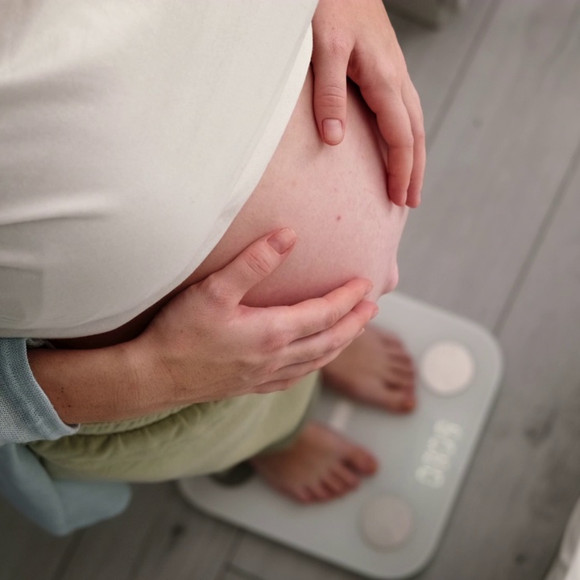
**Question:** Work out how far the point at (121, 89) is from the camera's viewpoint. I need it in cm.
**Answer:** About 52.6 centimeters.

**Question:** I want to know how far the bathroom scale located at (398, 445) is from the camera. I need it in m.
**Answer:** About 1.089 meters.

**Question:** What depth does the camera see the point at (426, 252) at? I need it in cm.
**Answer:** About 114.8 centimeters.

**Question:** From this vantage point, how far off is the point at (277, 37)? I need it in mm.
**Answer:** About 581 millimeters.

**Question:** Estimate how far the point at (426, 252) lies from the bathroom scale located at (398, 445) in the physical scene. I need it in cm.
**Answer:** About 23.0 centimeters.

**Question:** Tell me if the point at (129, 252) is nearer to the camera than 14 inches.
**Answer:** No.

